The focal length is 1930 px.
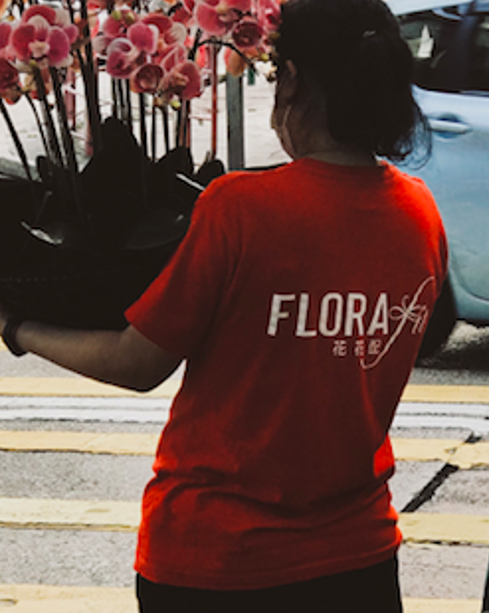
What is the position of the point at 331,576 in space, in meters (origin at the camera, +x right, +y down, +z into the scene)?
(0.13, 0.40, 2.82)

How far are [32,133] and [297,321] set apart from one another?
50.1 inches

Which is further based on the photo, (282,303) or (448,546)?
(448,546)

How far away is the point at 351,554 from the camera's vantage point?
2.83 meters

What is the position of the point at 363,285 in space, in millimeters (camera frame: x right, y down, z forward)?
(171, -30, 2778)

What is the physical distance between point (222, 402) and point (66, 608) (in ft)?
10.0

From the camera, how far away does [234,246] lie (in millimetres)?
2695

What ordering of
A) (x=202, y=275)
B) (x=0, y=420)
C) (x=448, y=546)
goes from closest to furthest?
(x=202, y=275) < (x=448, y=546) < (x=0, y=420)

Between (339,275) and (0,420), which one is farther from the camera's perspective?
(0,420)

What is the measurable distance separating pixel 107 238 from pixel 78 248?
0.06 m

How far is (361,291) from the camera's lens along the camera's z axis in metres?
2.77

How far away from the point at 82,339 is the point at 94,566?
3317 millimetres

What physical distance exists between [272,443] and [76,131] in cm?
73

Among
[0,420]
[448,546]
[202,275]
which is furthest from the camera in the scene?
[0,420]

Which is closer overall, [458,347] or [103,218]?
[103,218]

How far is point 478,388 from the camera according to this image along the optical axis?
8284 millimetres

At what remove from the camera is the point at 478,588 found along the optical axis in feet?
19.0

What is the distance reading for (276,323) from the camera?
2.73 metres

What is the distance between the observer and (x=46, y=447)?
24.8 ft

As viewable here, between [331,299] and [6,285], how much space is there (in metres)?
0.55

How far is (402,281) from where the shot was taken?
9.28ft

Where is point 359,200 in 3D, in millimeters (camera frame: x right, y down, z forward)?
(165, -152, 2778)

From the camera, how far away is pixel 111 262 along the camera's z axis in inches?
116
